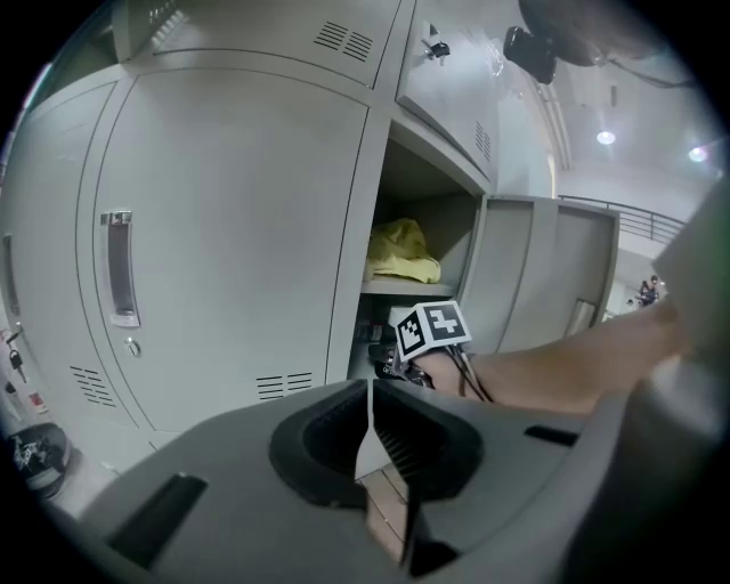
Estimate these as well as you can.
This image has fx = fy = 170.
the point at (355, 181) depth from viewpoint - 15.5 cm
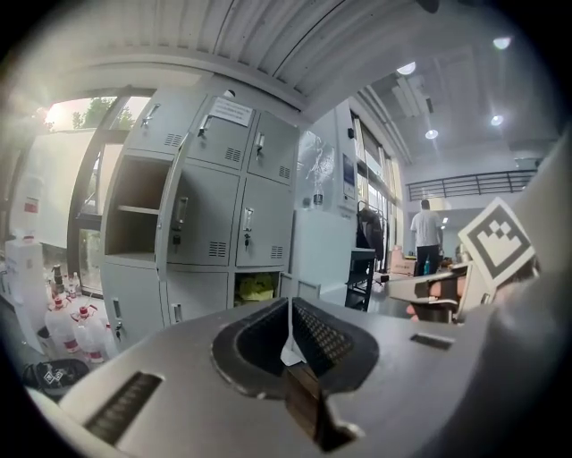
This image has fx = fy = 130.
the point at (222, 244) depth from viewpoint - 55.3 cm
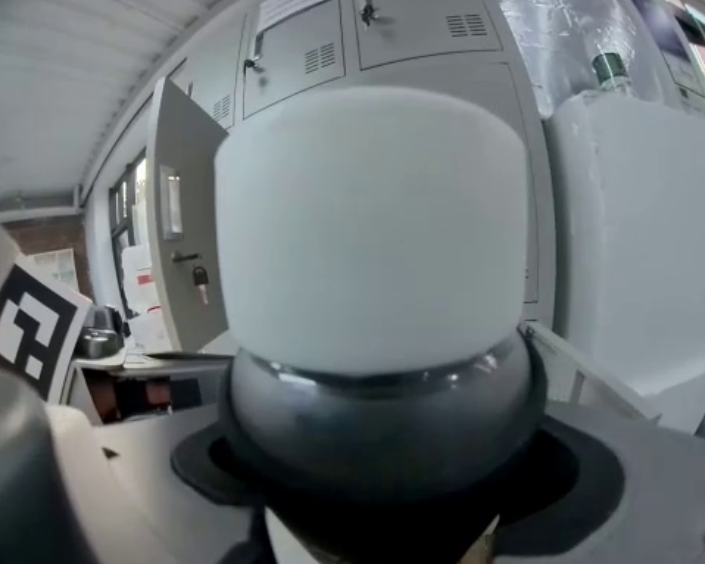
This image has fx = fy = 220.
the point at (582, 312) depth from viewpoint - 24.8 cm
